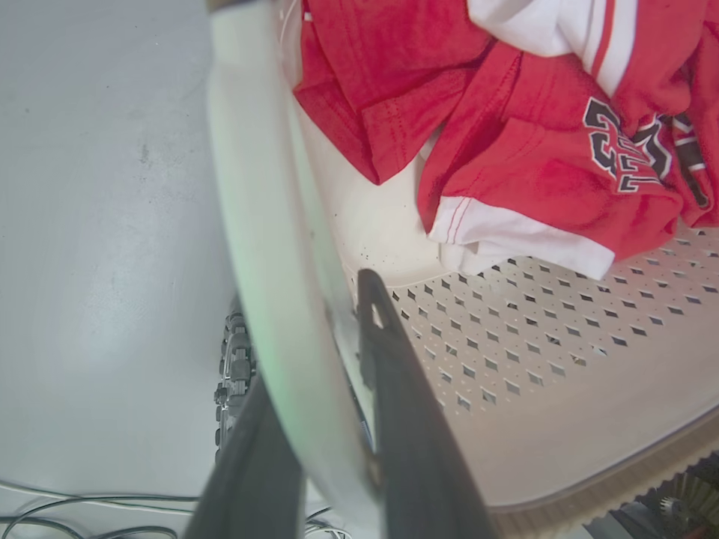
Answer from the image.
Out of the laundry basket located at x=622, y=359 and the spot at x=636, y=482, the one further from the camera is the laundry basket located at x=622, y=359.
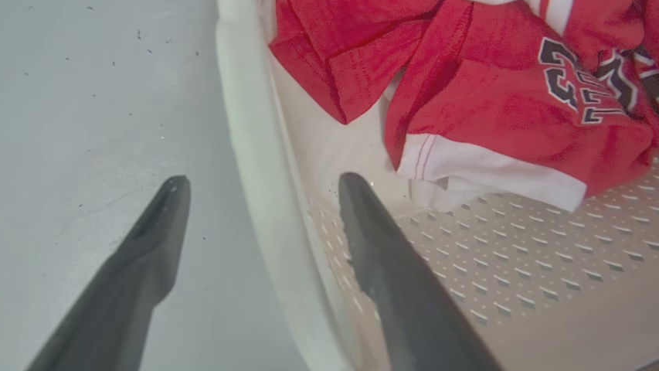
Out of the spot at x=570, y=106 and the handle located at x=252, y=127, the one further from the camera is the spot at x=570, y=106.
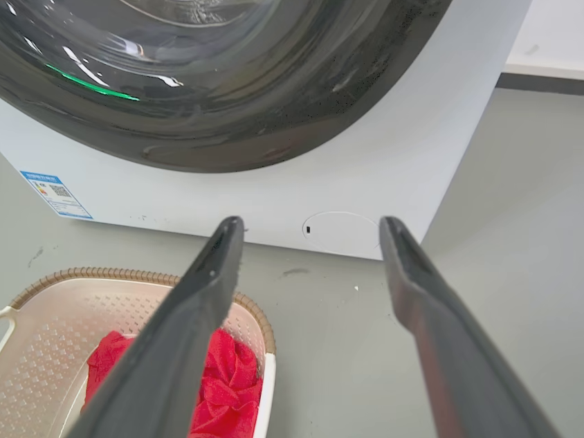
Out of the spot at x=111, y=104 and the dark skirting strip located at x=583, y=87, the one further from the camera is the dark skirting strip located at x=583, y=87.
